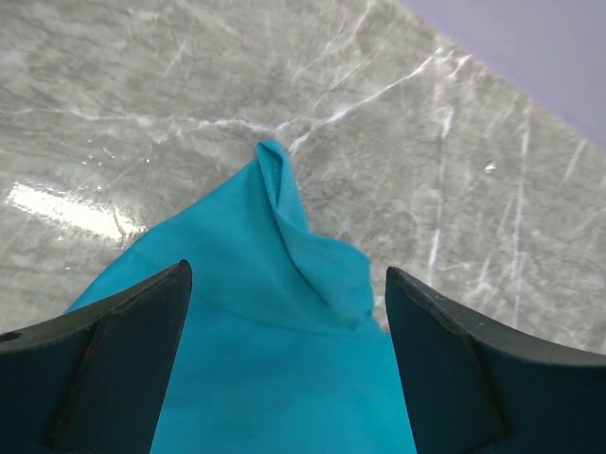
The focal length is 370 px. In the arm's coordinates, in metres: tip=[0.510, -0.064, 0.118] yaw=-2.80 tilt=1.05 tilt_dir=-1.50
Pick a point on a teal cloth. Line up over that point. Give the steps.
Teal cloth: pixel (285, 369)
Where the gripper would land: (230, 271)
Offset right in the image ≈ 0.040 m
Offset up in the image ≈ -0.065 m
Image right, in the arm's axes = (cos(yaw), sin(yaw)) = (cos(-2.80), sin(-2.80)) = (-0.942, -0.335)
Image up, in the arm's axes = (-sin(yaw), cos(yaw)) = (0.335, -0.942)
Move = offset right × image right + offset up × image up = 0.040 × (-0.942, -0.335) + (-0.065) × (0.335, -0.942) = (-0.059, 0.048) m
Goal = tip + move = (0.510, -0.064) + (-0.059, 0.048) = (0.451, -0.016) m
Distance to move = √((-0.059)² + 0.048²) = 0.076 m
Lined up before moving (within 0.02 m)? 0.076 ≥ 0.02, so no
